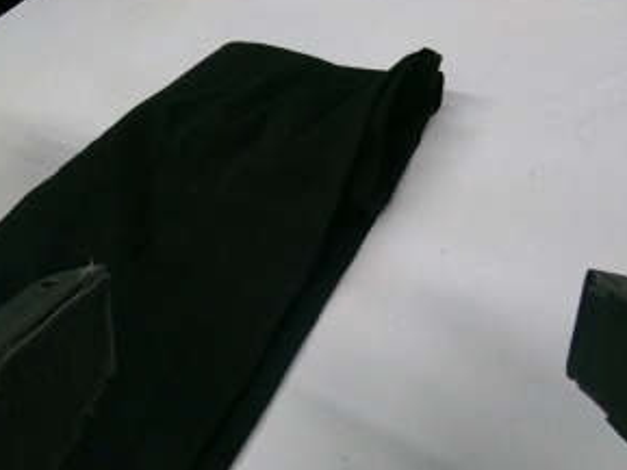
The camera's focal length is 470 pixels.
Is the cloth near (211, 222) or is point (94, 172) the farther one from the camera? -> point (94, 172)
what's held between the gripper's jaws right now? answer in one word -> nothing
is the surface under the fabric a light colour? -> yes, the surface is white or pale grey.
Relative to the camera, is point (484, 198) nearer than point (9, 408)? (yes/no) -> no
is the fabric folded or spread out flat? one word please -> folded
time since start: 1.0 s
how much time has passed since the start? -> 1.0 seconds
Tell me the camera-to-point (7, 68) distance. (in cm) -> 44.8 cm
